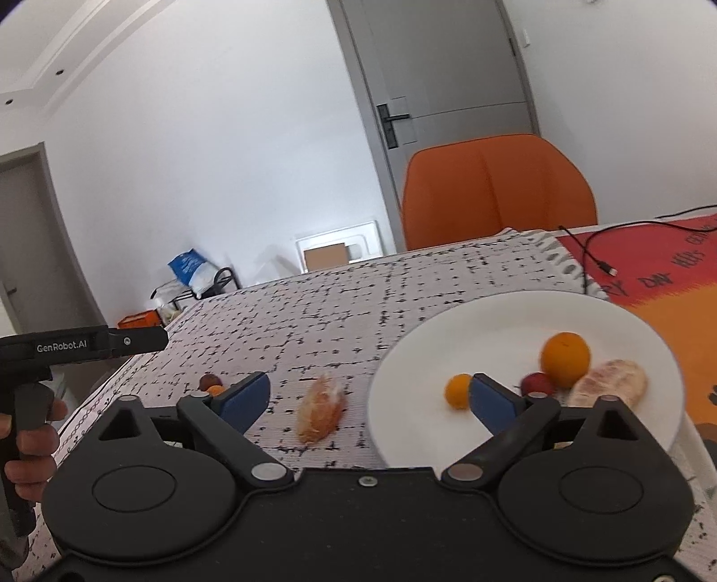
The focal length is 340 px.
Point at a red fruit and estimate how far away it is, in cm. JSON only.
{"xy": [536, 383], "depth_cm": 18.8}
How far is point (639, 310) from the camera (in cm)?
25.1
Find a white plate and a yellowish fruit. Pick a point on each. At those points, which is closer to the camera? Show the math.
White plate: pixel (496, 336), depth ≈ 25.6 cm
Yellowish fruit: pixel (456, 388), depth ≈ 21.3 cm
Compare the depths: 21.3 < 25.6
Closer to the camera: yellowish fruit
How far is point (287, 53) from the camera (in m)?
1.39
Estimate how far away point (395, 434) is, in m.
0.18
